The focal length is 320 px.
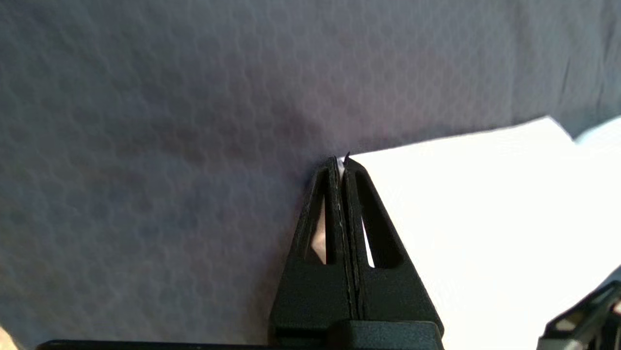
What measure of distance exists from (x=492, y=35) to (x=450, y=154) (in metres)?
0.07

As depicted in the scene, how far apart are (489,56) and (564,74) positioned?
9.2 cm

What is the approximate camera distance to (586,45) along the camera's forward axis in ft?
0.75

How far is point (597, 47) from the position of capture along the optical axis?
23.9cm

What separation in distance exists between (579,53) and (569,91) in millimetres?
27

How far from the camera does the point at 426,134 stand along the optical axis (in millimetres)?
173

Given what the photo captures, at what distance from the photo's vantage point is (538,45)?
20.1cm

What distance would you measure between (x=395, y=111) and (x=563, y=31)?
15.6 centimetres

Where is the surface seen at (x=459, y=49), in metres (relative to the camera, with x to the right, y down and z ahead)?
(0.080, -0.070, 0.168)

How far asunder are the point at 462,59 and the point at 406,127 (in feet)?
0.17

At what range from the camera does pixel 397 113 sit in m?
0.16

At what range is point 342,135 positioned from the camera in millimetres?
146

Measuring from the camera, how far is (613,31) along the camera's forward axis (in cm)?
24.6

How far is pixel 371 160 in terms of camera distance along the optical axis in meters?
0.15

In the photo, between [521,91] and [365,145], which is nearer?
[365,145]

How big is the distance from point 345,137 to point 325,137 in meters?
0.01

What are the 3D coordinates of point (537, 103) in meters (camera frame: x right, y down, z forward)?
(0.159, -0.053, 0.218)

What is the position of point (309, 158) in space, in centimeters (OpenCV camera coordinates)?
(0.0, -1.0, 14.0)

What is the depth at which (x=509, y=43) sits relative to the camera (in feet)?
0.61
